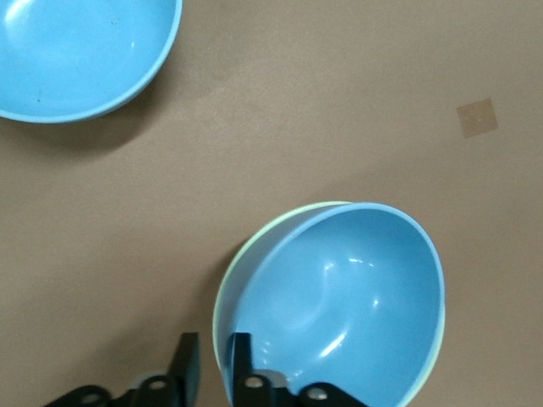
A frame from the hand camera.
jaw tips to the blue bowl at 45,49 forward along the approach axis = 71 millimeters
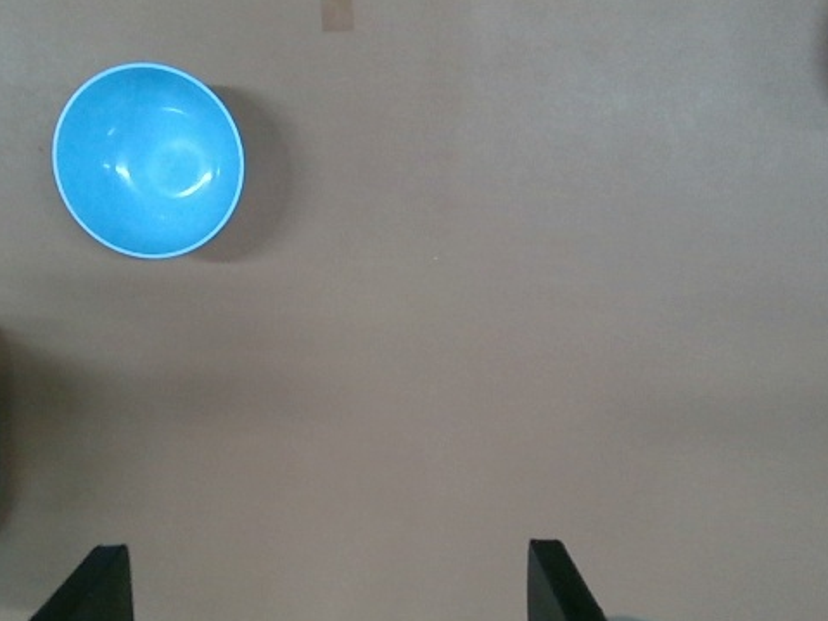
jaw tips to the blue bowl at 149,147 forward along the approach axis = 354 millimeters
